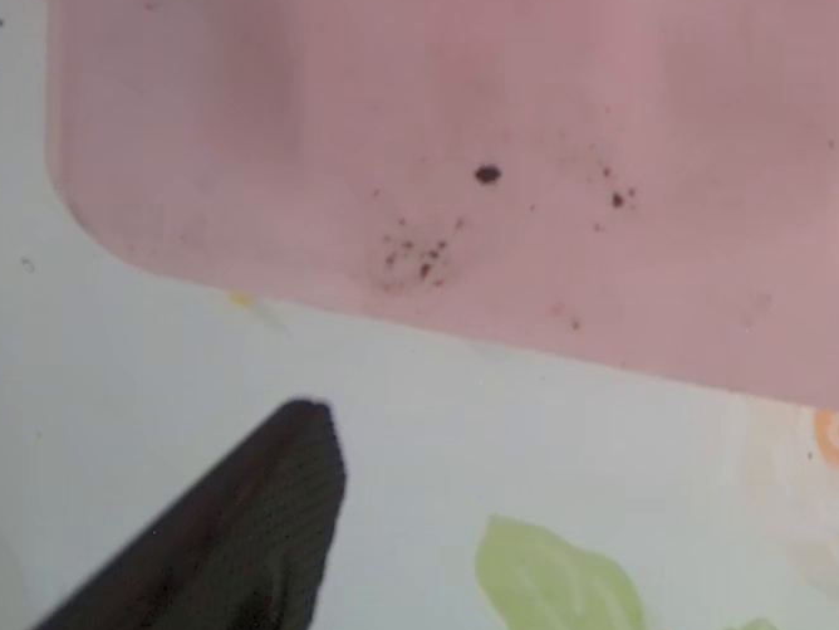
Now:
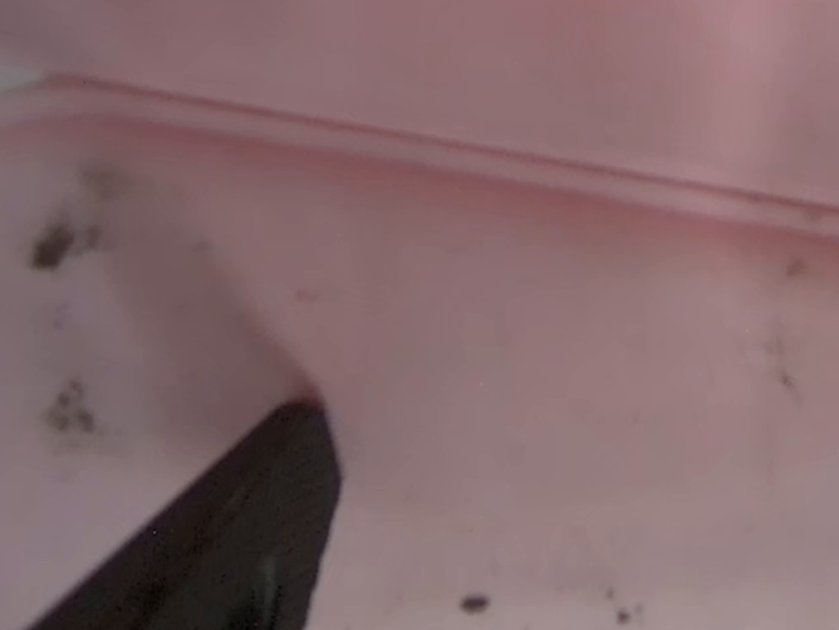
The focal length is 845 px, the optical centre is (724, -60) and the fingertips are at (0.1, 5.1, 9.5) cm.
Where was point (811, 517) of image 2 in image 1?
[786, 97]
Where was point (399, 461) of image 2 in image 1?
[425, 3]
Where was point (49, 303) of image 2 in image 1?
out of view
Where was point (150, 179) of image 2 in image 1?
out of view
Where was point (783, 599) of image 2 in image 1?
[761, 190]
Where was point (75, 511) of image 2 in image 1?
[156, 45]
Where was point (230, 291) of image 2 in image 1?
out of view
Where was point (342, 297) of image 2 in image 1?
out of view
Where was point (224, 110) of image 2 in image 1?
out of view
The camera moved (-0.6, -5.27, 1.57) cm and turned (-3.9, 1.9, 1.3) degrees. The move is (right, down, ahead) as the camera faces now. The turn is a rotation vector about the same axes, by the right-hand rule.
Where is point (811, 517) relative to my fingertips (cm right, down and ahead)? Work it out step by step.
Same point in image 1: (786, 97)
Lens distortion: small
With the camera's turn undone = (786, 97) rotated by (3.9, -1.9, -1.3) degrees = (760, 37)
Shift in y = 37 − 517 = -480 px
Pixels from centre = 37 − (-60) = 97 px
Depth = (focal length × move down − pixels from centre × move ahead) / shift = (845 × (-5.27) − 97 × 1.57) / (-480) = (-4453.15 − 152.29) / (-480) = -4605.44 / (-480) = 9.6 cm
Right of the camera ≈ 1.0 cm
Down from the camera ≈ 6.1 cm
From the fingertips = (right, down, depth) − fingertips = (1.0, 6.1, 9.6) − (0.1, 5.1, 9.5) = (0.9, 1.0, 0.1) cm
Between the fingers? yes
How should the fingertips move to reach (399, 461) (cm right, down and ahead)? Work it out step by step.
Same point in image 1: (425, 3)
Lens distortion: small
With the camera's turn undone = (425, 3) rotated by (3.9, -1.9, -1.3) degrees = (395, -47)
Shift in y = -47 − 461 = -508 px
Pixels from centre = -47 − (-60) = 13 px
Depth = (focal length × move down − pixels from centre × move ahead) / shift = (845 × (-5.27) − 13 × 1.57) / (-508) = (-4453.15 − 20.41) / (-508) = -4473.56 / (-508) = 8.8 cm
Right of the camera ≈ -3.4 cm
Down from the camera ≈ 5.0 cm
From the fingertips = (right, down, depth) − fingertips = (-3.4, 5.0, 8.8) − (0.1, 5.1, 9.5) = (-3.5, -0.1, -0.7) cm
Between the fingers? maybe
